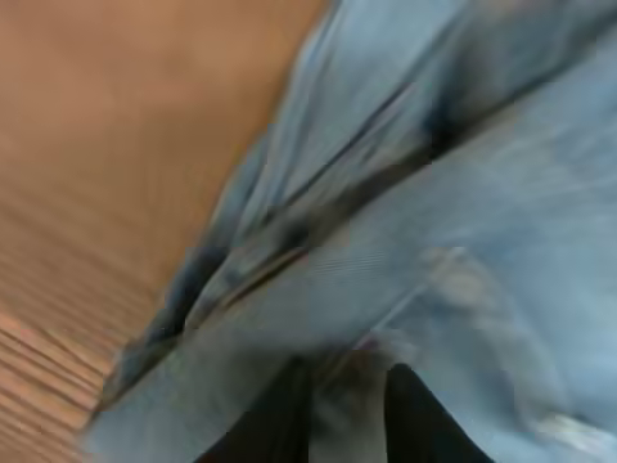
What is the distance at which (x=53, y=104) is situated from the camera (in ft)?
0.640

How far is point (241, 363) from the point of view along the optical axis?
0.166 meters

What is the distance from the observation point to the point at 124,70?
0.630 feet

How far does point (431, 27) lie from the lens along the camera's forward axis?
175 mm

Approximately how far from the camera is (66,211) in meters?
0.193

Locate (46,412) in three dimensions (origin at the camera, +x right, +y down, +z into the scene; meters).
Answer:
(-0.112, 0.078, 0.190)

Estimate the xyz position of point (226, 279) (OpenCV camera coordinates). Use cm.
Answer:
(-3.3, 2.0, 17.8)

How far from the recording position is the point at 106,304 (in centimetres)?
18.9

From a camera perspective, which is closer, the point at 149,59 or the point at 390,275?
the point at 390,275

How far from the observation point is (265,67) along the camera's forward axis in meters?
0.186

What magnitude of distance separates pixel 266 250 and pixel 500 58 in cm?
13.1

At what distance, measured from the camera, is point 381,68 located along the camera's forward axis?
0.578 feet

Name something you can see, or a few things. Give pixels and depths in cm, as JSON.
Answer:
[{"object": "jeans", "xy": [518, 257], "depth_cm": 17.1}]

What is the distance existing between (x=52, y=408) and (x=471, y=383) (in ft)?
0.588

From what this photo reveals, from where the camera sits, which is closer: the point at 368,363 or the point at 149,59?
the point at 368,363

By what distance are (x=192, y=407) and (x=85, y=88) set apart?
144 mm

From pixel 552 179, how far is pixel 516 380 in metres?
0.087
